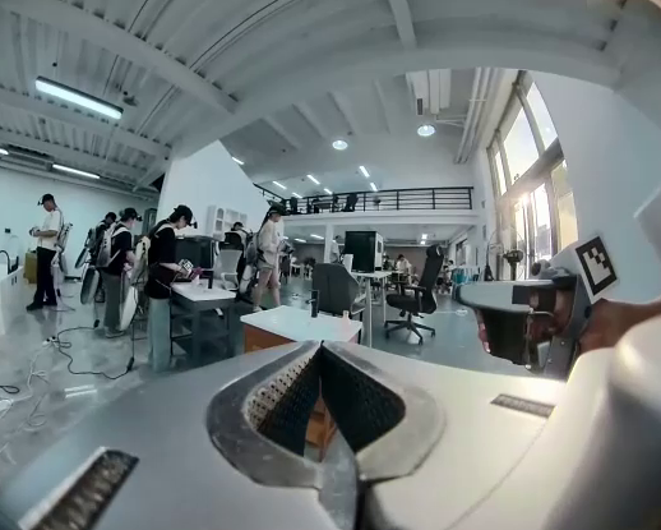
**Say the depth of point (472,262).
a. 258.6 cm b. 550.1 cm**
b.

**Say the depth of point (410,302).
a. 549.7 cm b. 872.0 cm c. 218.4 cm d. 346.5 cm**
c.

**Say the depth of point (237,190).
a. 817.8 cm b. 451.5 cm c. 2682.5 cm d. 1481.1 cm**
b.

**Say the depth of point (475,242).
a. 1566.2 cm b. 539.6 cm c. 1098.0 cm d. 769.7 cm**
b.

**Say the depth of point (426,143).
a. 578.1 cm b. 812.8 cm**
a.

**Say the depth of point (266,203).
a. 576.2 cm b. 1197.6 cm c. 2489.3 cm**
a.

